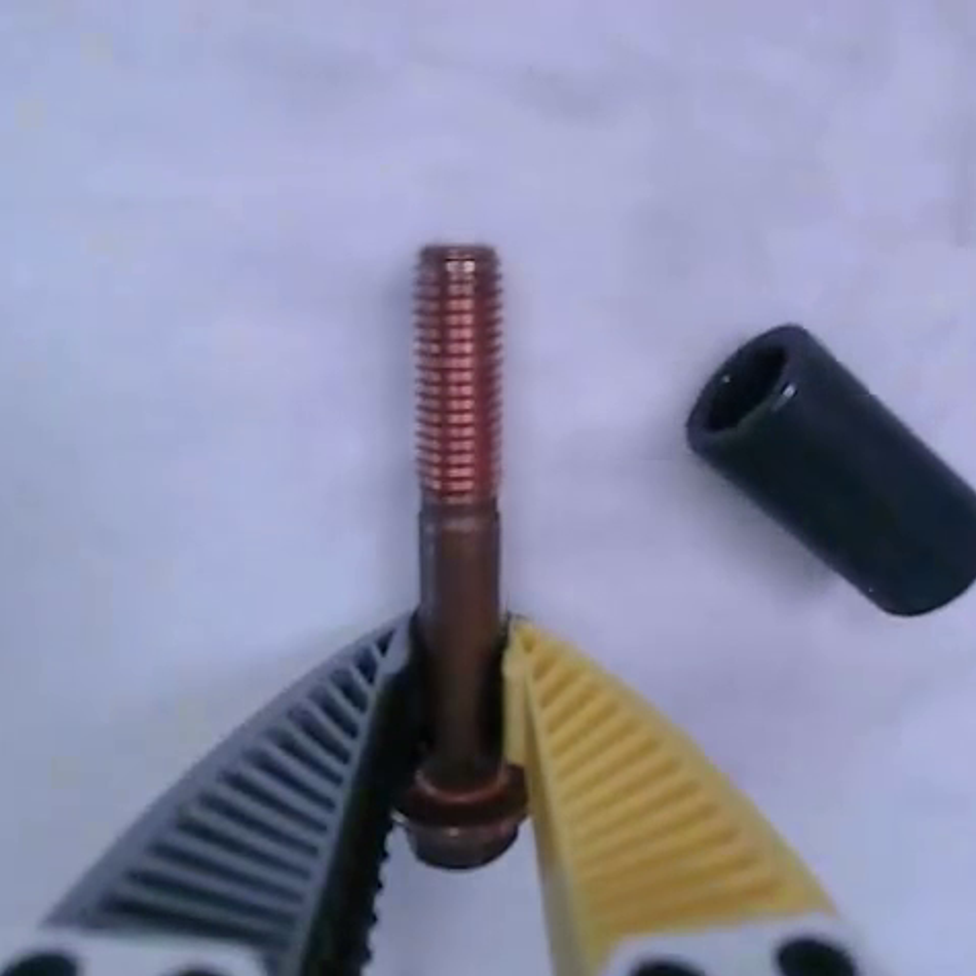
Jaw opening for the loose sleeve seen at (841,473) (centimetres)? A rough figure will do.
~2 centimetres
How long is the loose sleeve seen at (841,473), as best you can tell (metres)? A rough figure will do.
~0.04 metres
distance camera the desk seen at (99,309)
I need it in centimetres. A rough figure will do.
~11 centimetres
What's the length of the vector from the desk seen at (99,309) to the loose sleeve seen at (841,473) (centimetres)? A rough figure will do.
~9 centimetres
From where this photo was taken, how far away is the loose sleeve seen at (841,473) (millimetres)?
~109 millimetres
